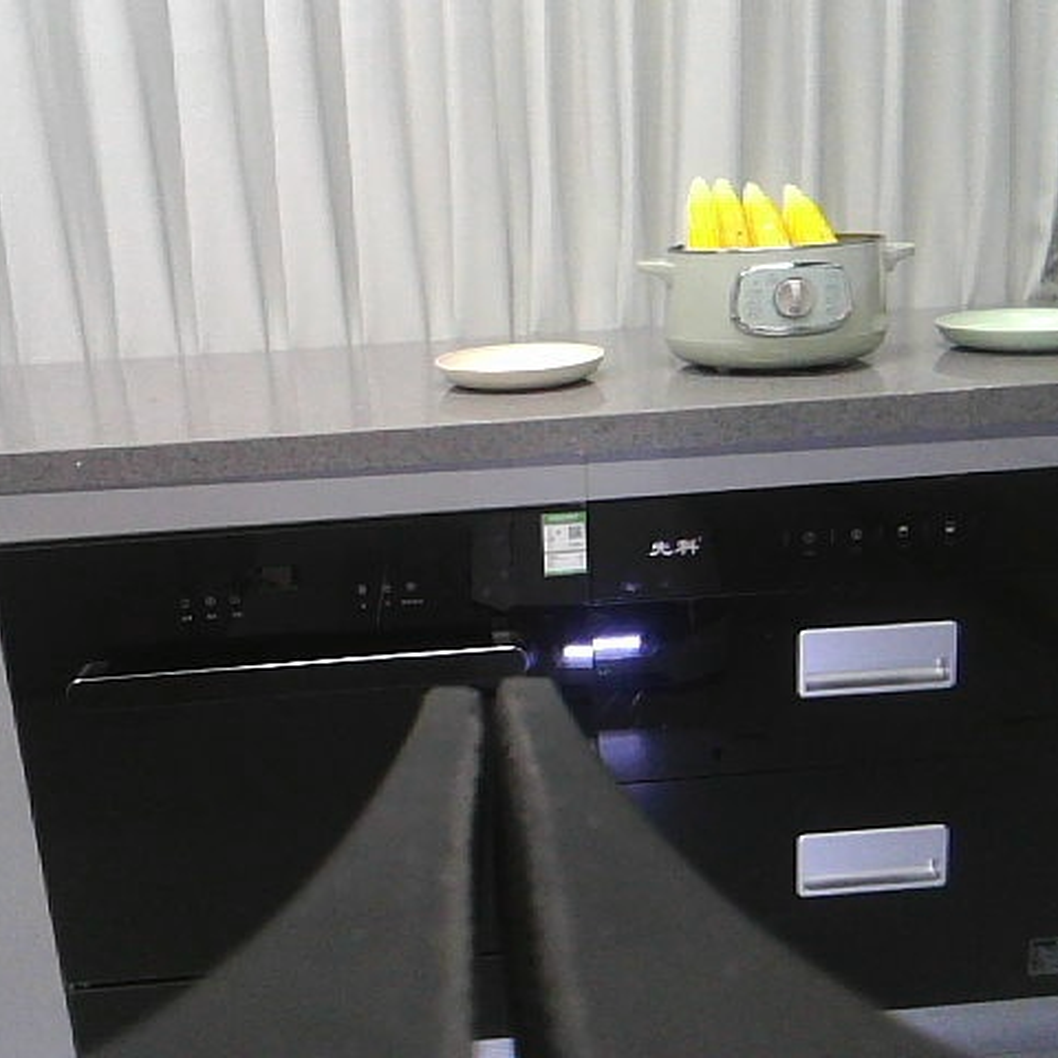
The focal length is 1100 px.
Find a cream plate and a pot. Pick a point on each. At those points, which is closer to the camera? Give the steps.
Cream plate: at (497, 369), depth ≈ 128.5 cm
Pot: at (752, 307), depth ≈ 114.0 cm
Compare the depths: 114.0 < 128.5
Closer: pot
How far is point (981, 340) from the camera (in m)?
1.215
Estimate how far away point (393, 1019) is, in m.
0.062
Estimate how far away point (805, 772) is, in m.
1.170
